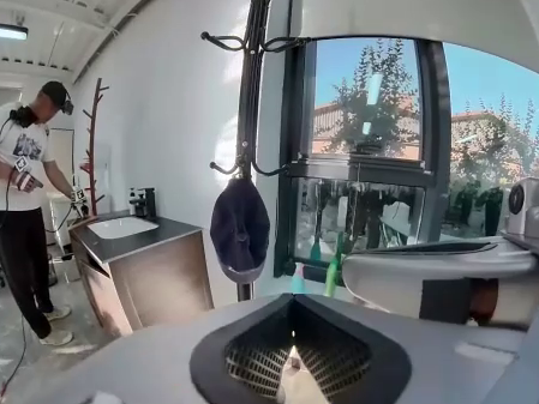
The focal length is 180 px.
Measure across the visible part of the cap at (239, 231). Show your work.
True span ~ 12.5 cm
Edges: (210, 231), (269, 231)
Span in the image = 269 - 210 = 59 px
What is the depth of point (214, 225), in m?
0.357
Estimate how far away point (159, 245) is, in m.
0.613
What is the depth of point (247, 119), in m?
0.403
